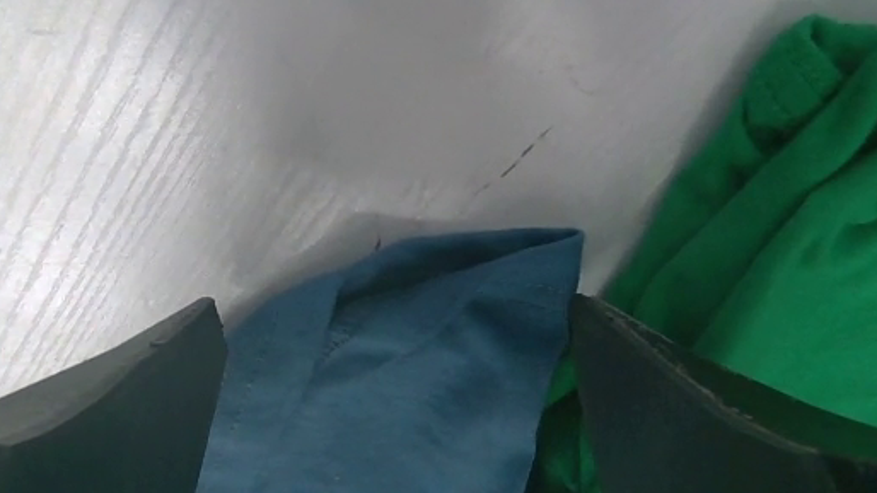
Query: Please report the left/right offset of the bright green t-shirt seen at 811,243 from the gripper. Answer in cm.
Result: right 8.1
